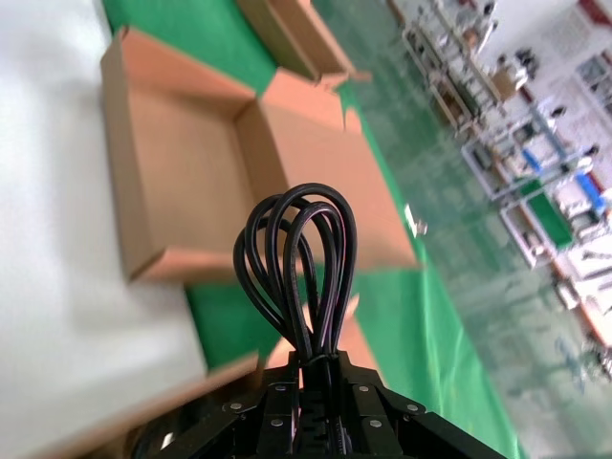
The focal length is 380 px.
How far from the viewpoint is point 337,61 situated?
2.632ft

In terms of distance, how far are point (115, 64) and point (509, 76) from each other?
18.198 ft

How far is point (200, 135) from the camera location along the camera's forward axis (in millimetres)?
445

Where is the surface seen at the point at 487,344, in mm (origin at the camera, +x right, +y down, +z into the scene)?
(1249, 792, 2589)

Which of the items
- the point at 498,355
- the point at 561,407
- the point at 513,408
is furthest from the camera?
the point at 561,407

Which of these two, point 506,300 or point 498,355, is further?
point 506,300

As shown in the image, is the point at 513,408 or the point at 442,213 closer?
the point at 513,408

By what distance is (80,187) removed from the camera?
311 mm

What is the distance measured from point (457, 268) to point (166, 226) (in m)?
2.848

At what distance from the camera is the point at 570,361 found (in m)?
3.798

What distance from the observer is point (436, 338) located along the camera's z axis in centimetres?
64.8

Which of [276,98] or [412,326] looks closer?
[276,98]

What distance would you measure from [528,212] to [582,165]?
0.748 meters

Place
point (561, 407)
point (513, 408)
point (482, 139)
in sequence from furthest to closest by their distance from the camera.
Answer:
point (482, 139)
point (561, 407)
point (513, 408)

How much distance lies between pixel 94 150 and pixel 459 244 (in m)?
3.189

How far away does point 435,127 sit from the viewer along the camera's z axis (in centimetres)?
461.9

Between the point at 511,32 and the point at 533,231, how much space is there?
9.469 feet

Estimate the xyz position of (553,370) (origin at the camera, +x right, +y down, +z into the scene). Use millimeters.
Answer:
(2220, 1264, 3351)

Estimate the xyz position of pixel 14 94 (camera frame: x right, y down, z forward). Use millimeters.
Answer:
(-242, -113, 306)

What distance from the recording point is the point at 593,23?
4.696 metres

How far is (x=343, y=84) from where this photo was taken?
2.848 ft

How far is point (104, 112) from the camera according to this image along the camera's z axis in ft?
1.193

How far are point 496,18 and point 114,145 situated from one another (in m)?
6.512
